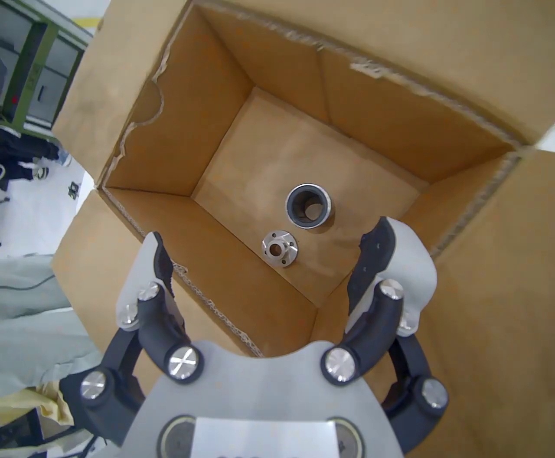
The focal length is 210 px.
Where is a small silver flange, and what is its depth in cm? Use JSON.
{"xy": [280, 248], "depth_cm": 31.0}
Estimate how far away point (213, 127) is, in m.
0.30
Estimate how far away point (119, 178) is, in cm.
24.8
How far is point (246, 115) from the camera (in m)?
0.32
